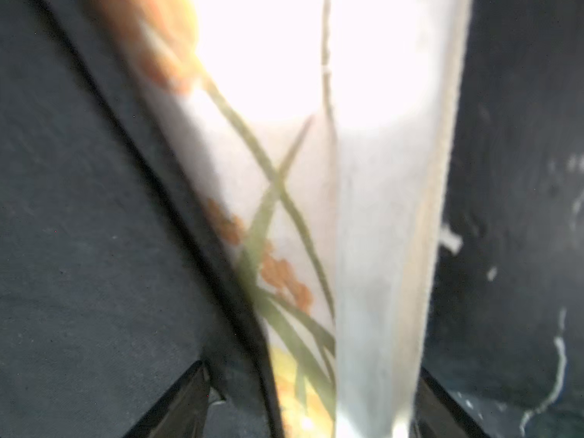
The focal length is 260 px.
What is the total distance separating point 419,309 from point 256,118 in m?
0.070

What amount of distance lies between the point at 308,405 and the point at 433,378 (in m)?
0.049

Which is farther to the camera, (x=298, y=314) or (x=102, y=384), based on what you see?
(x=102, y=384)

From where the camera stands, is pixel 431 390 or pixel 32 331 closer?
pixel 431 390

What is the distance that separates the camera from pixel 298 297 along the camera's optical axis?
0.084m

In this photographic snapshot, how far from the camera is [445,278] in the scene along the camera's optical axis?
0.239 ft

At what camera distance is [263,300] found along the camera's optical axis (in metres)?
0.088

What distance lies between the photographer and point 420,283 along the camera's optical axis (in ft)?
0.242

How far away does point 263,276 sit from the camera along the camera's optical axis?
0.278ft

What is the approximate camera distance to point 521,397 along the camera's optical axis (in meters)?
0.079

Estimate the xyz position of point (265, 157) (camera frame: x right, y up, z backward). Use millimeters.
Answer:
(-7, 16, -71)

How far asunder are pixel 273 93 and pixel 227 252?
48 mm

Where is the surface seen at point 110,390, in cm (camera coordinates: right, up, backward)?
(-8.8, -7.8, -13.0)

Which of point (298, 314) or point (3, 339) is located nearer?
point (298, 314)

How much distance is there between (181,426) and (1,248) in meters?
0.095

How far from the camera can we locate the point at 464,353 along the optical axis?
0.263 ft

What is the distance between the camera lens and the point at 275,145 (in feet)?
0.226

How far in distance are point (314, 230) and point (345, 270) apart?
1.5 centimetres

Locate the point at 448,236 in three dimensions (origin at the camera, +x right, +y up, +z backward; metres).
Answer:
(0.043, -0.005, -0.068)

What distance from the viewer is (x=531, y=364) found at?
0.073 m

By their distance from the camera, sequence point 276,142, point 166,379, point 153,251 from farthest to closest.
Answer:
point 166,379, point 153,251, point 276,142

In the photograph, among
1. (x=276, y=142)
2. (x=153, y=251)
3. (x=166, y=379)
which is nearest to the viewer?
(x=276, y=142)

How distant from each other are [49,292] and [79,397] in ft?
0.224
